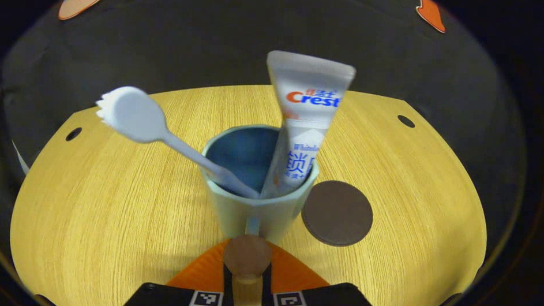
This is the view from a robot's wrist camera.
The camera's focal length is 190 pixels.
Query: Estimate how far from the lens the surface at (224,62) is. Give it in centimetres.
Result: ~37.4 cm.
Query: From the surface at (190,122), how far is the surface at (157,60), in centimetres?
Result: ~19.6 cm.
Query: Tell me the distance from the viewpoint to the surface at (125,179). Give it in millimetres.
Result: ~251 mm.
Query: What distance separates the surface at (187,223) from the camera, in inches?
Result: ~8.7 in.
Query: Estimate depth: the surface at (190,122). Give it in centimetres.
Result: ~35.7 cm.
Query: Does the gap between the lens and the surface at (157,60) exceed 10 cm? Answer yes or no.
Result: Yes.
